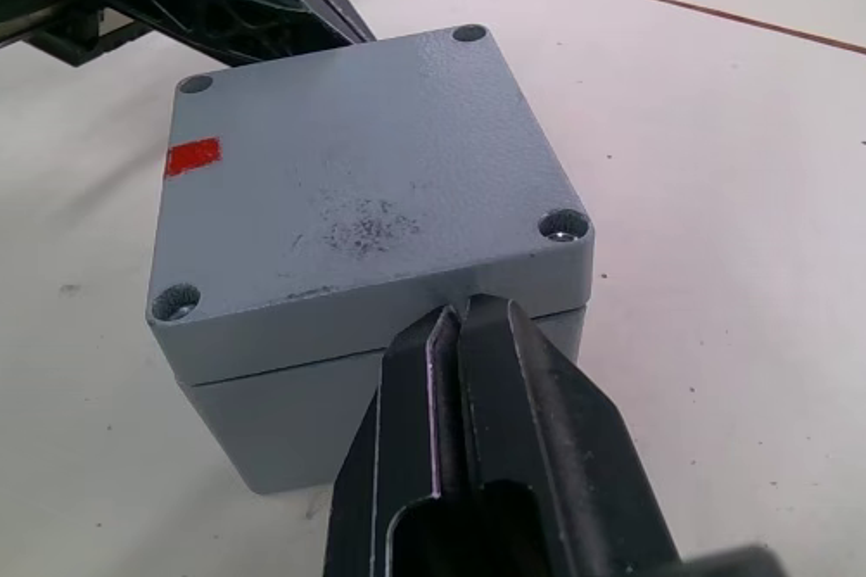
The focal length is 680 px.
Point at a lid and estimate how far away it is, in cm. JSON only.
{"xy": [365, 159], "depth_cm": 11.7}
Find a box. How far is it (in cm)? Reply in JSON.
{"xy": [279, 418], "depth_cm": 11.9}
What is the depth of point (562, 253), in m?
0.101
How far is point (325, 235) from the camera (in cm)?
10.6
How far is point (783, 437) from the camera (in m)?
0.143
